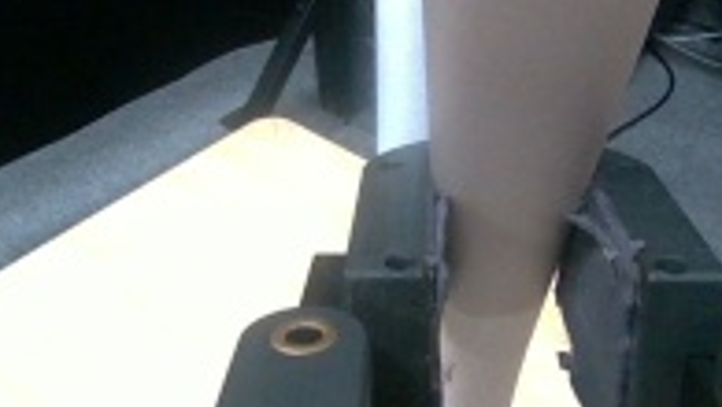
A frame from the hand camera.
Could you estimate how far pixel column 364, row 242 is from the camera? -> 8.1 cm.
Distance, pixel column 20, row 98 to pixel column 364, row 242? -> 156.1 cm.
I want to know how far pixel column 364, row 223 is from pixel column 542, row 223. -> 2.0 cm.
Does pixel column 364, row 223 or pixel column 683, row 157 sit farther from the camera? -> Pixel column 683, row 157.
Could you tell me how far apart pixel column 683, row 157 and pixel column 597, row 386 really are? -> 163.2 cm.
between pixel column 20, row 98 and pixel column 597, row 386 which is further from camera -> Pixel column 20, row 98.
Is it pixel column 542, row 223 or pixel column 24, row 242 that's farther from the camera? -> Pixel column 24, row 242.
